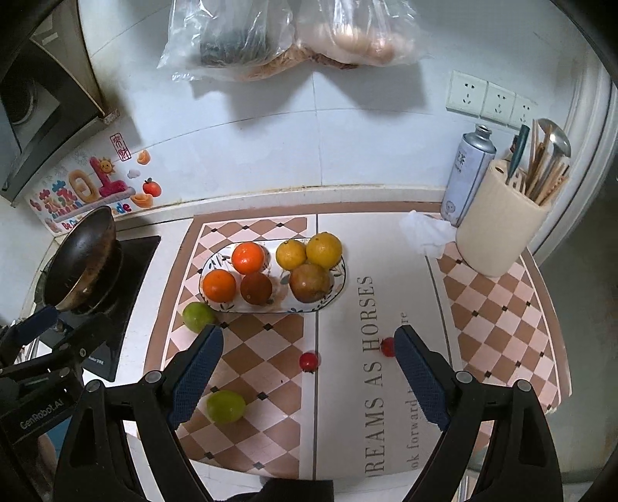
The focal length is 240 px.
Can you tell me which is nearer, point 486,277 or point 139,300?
point 486,277

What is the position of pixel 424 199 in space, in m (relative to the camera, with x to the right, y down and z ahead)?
(0.294, -0.158, 0.538)

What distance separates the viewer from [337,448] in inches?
10.66

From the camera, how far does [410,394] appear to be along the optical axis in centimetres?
30.6

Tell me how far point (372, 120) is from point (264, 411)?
550mm

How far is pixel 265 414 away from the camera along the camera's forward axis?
12.23 inches

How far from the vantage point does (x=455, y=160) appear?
409 millimetres

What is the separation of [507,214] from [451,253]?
16.9 cm

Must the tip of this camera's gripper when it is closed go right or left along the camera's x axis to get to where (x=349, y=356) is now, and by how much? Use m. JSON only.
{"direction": "right", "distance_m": 0.065}

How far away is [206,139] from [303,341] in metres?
0.446

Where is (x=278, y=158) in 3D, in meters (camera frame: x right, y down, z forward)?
(-0.064, -0.222, 0.481)

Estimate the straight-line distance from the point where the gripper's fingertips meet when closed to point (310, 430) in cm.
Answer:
26.8

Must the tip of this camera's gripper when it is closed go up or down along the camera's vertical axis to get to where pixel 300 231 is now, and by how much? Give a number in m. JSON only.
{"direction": "up", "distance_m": 0.104}

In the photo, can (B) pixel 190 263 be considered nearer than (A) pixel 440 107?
No

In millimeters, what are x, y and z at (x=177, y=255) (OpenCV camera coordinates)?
(-316, -15, 517)

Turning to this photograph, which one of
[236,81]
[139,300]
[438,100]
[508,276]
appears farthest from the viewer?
[139,300]

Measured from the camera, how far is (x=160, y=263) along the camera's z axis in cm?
51.2

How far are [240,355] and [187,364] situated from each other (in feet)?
1.067

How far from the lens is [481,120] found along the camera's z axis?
34.4 centimetres

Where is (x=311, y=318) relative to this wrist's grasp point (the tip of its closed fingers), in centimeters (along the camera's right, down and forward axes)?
(0.5, 6.1, 27.3)

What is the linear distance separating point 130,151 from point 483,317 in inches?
33.77

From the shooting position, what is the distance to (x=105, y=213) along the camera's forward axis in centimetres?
44.5

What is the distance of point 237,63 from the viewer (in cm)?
23.4

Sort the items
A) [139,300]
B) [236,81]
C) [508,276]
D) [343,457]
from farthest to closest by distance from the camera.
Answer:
[139,300], [508,276], [236,81], [343,457]

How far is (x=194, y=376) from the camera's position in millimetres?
79

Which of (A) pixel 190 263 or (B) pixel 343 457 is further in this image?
(A) pixel 190 263

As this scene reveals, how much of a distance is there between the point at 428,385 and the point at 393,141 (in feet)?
1.598
